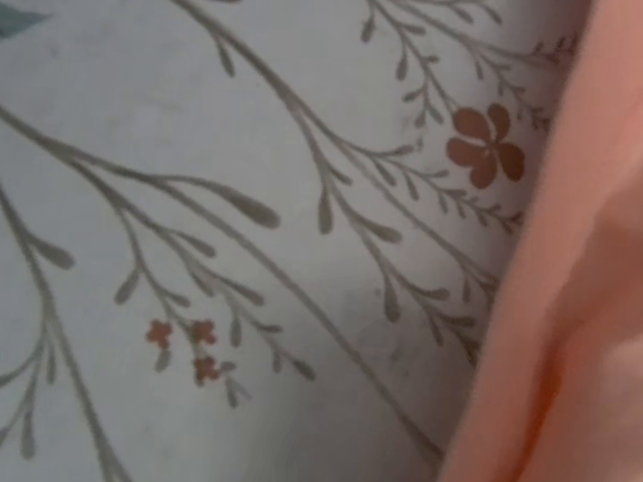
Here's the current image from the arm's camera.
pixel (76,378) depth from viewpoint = 11cm.
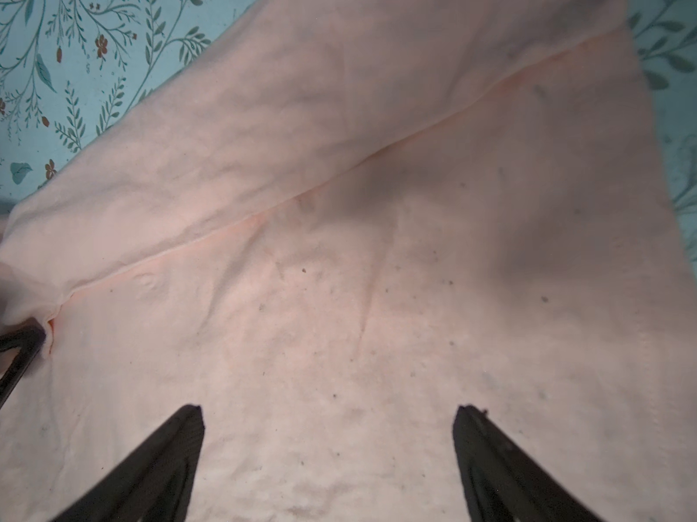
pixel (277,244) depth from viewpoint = 17cm.
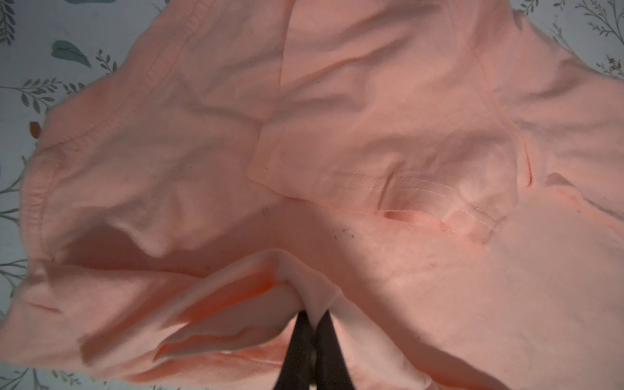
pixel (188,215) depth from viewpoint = 14cm.
